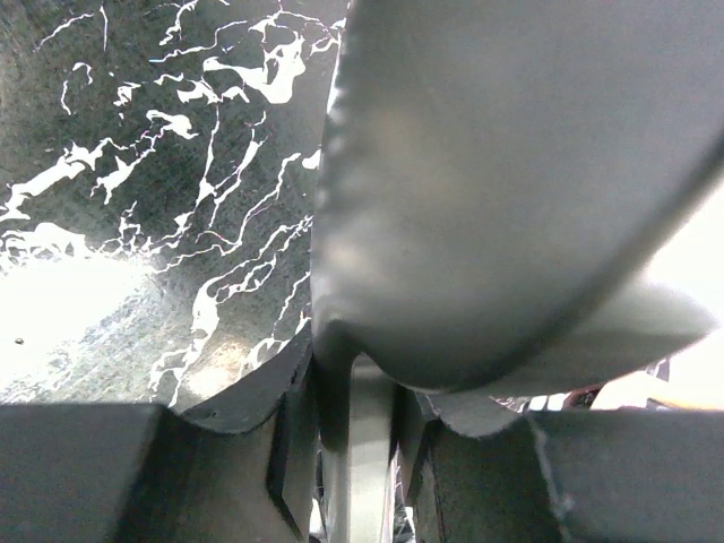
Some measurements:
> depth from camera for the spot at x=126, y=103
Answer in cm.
20.2 cm
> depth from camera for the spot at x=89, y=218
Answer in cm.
20.6 cm
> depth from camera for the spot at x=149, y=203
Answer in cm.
22.0 cm
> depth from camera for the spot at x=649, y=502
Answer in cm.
3.3 cm
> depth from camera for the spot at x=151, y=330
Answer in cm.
23.8 cm
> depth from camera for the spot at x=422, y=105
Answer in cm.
6.7 cm
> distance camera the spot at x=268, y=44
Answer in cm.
23.3 cm
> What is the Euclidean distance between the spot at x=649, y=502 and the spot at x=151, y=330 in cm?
24.6 cm
